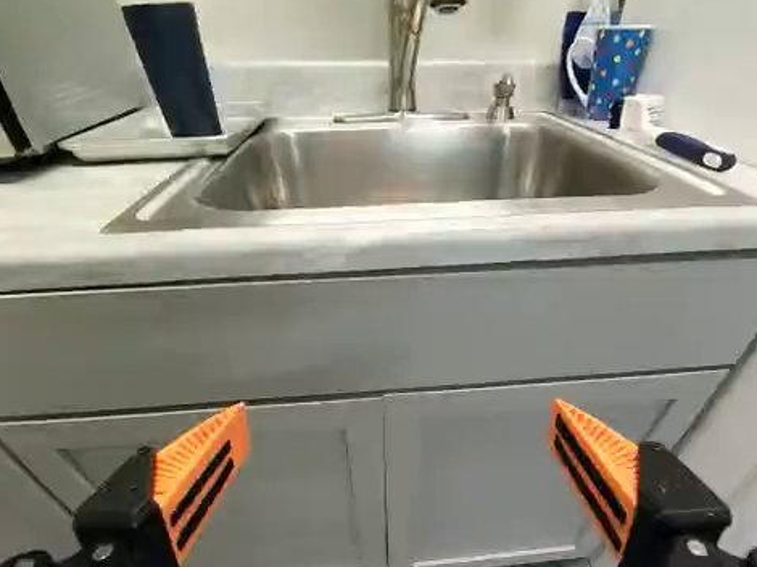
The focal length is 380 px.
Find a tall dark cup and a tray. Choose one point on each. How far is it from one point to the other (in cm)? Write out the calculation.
Tall dark cup: pixel (165, 28), depth ≈ 46.9 cm
Tray: pixel (94, 145), depth ≈ 50.1 cm
Gap in the image plane ≈ 17.3 cm
Depth gap = 50.1 - 46.9 = 3.2 cm
Distance = sqrt(gap in the image plane^2 + depth gap^2) = sqrt(17.3^2 + 3.2^2) = 17.6 cm
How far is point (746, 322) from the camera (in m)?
0.43
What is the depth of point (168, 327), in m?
0.36
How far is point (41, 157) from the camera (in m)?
0.51
